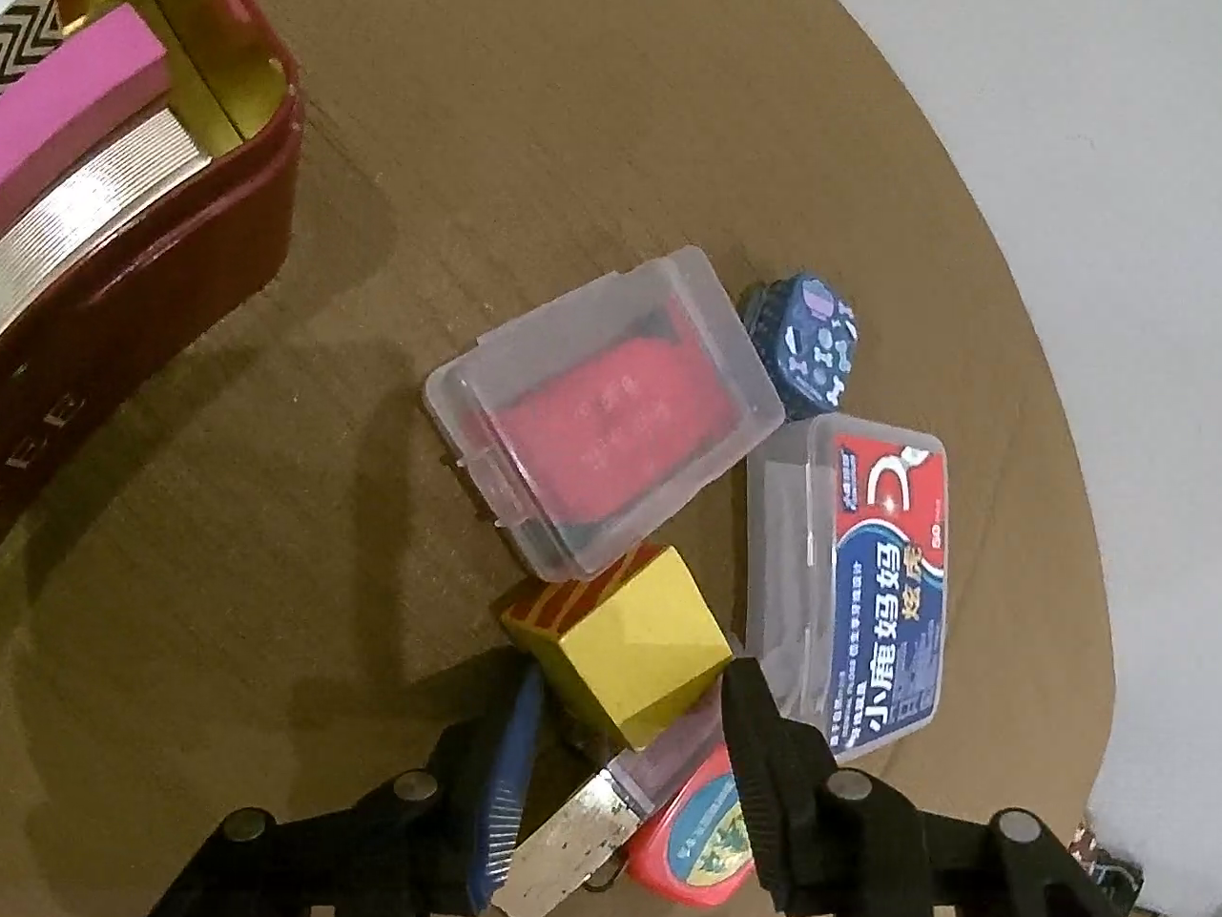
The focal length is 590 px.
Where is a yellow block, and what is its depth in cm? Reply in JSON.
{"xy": [630, 644], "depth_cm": 11.0}
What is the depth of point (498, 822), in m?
0.08
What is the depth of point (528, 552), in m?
0.12
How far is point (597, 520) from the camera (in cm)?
11.8
